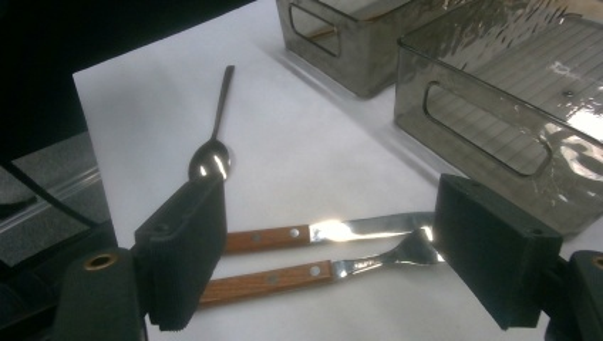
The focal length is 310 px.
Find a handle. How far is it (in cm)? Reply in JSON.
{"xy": [233, 289], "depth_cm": 18.8}
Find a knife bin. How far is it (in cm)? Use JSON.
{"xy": [526, 58], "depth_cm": 29.6}
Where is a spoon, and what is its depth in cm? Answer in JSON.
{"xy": [209, 161], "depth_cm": 26.8}
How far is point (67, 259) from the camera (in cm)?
31.3
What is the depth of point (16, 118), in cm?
109.3
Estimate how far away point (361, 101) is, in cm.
29.5
